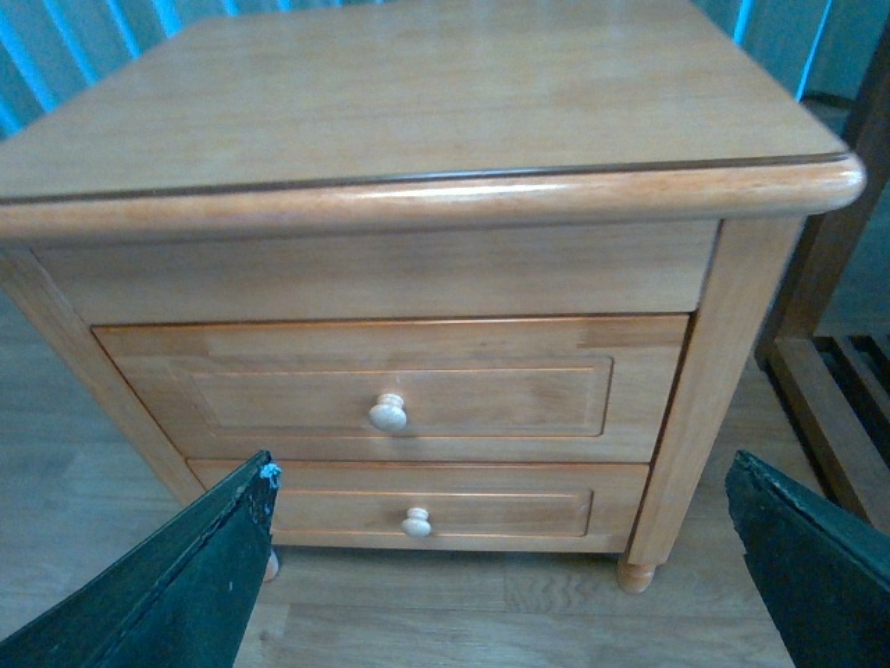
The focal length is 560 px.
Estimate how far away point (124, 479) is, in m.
0.77
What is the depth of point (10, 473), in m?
0.80
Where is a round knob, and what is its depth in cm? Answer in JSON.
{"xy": [387, 416], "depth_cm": 36.0}
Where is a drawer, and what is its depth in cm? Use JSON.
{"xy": [558, 388], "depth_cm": 35.6}
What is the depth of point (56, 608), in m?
0.06
